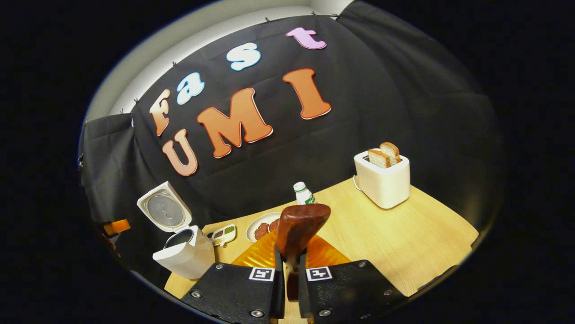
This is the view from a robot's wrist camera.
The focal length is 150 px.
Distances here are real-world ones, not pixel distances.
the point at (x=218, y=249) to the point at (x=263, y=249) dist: 24.3 inches.
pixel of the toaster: (x=383, y=178)
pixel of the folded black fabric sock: Not visible.
